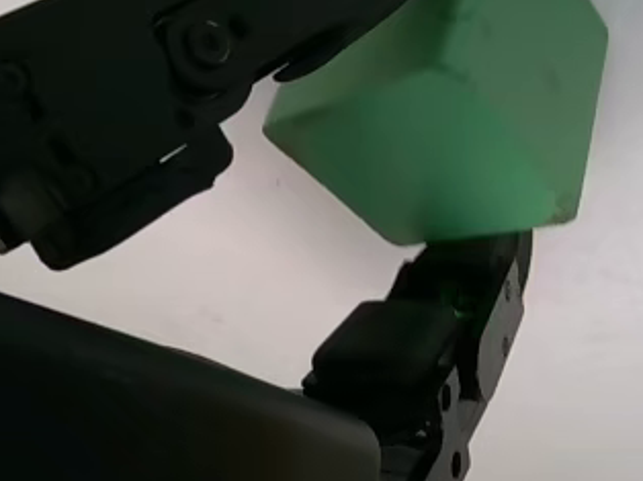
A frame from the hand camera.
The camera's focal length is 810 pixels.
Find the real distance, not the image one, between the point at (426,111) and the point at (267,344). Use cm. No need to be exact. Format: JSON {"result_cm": 30}
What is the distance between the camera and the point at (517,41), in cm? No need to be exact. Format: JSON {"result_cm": 15}
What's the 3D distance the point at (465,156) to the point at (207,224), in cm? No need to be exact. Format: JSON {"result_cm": 19}
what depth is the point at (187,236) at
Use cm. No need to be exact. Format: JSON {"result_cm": 34}
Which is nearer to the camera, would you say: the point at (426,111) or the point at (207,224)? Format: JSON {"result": "point at (426,111)"}
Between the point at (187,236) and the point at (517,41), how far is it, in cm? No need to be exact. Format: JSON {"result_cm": 22}
